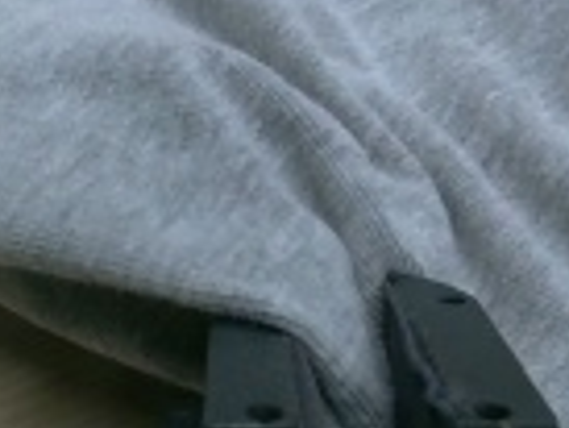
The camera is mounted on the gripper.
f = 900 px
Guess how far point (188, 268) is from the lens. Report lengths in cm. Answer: Estimated at 8.8 centimetres.
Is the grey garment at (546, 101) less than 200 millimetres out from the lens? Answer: Yes.
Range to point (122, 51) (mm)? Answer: The depth is 100 millimetres.
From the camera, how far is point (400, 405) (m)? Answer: About 0.084 metres.
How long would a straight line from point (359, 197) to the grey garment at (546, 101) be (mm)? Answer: Somewhere around 51 millimetres.
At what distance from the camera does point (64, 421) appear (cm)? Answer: Approximately 14.3 centimetres.
